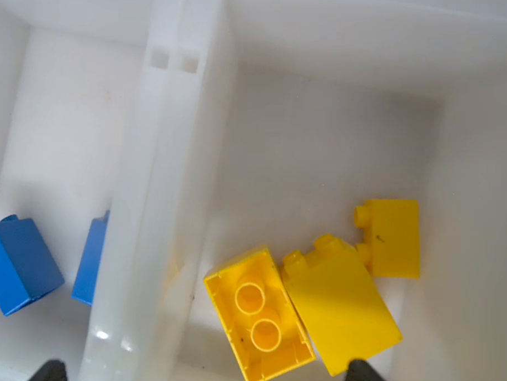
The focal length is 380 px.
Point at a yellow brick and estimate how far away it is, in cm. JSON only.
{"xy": [347, 318], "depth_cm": 15.3}
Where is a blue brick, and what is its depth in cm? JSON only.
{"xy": [20, 271], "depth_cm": 17.9}
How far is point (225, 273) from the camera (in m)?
0.168
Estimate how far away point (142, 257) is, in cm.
11.9
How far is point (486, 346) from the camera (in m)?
0.115
